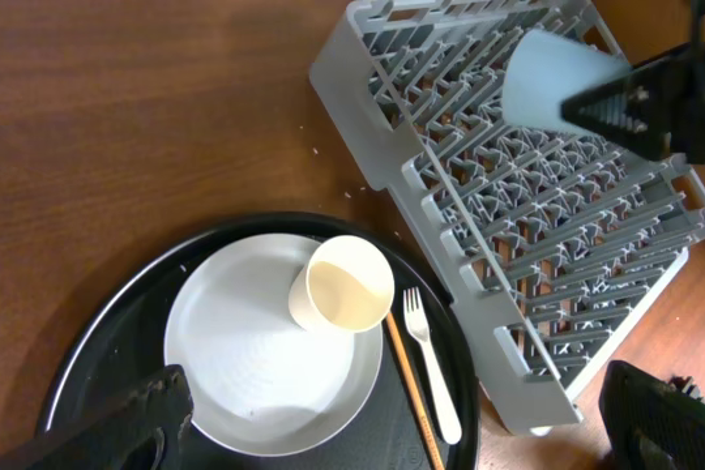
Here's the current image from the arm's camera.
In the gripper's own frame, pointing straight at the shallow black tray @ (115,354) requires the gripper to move down.
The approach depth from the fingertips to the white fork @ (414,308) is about 11.7 inches.
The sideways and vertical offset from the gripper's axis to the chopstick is 0.9 inches right and 10.7 inches down.
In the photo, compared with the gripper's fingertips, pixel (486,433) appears lower.
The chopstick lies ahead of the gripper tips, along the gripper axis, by 8.8 inches.
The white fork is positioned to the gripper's right.
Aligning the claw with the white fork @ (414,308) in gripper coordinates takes 0.6 inches right and 7.6 inches down.
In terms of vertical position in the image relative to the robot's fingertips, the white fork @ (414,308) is further up.
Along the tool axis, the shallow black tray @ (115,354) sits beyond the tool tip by 6.9 inches.
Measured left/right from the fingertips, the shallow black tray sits 8.5 inches left.
